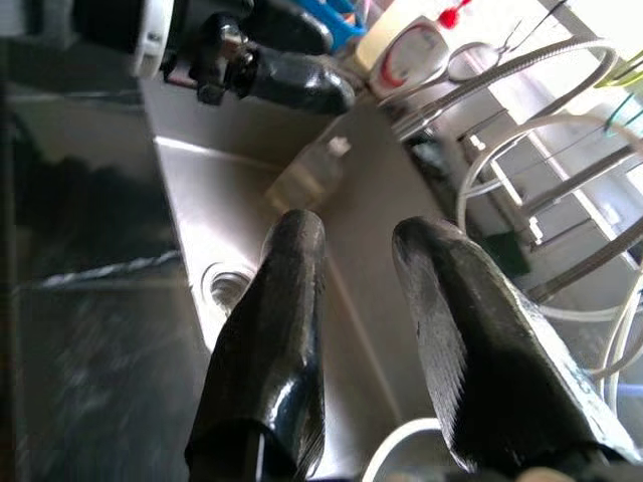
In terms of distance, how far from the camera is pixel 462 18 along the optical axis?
59.0 centimetres

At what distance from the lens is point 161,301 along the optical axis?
0.186 m

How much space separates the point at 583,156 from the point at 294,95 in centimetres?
44.4

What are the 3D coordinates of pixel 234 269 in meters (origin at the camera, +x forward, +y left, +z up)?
(0.554, 0.120, -0.048)

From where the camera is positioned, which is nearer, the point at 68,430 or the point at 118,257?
the point at 68,430

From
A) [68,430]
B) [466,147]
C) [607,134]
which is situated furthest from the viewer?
[466,147]

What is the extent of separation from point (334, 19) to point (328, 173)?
0.219 m

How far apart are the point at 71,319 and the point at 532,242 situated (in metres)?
0.509

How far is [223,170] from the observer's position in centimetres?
64.0

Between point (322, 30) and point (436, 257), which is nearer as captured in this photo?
point (436, 257)

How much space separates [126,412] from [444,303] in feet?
0.446

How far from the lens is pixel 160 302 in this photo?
18.5cm

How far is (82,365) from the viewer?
15.0cm

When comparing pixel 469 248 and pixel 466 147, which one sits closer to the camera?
pixel 469 248

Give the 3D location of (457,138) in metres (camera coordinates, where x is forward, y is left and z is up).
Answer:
(0.612, -0.209, 0.148)

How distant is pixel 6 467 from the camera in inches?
4.83

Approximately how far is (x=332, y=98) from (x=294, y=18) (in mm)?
51

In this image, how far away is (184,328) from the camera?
0.604ft

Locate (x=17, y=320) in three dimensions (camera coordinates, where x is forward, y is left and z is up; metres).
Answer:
(0.147, 0.112, -0.032)

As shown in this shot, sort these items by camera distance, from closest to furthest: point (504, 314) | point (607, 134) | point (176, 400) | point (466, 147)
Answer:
point (504, 314), point (176, 400), point (607, 134), point (466, 147)

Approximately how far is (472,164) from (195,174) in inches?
16.09

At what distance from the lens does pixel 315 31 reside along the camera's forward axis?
249mm

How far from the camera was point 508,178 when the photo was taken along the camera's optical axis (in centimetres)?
52.9
